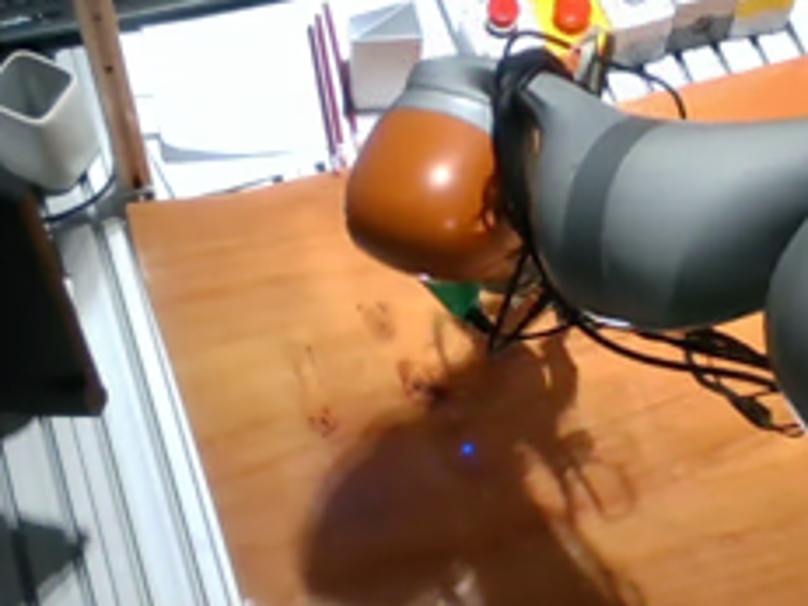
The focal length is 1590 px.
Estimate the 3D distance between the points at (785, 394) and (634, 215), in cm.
16.1
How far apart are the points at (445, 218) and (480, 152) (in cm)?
5.5
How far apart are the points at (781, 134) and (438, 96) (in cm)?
27.9
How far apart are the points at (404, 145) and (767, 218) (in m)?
0.281
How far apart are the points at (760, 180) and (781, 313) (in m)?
0.121
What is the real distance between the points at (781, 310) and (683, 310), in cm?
12.7
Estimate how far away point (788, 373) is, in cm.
83.7
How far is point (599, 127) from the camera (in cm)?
100.0
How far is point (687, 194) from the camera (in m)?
0.934
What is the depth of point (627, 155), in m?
0.958
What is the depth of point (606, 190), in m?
0.960
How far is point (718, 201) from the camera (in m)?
0.931
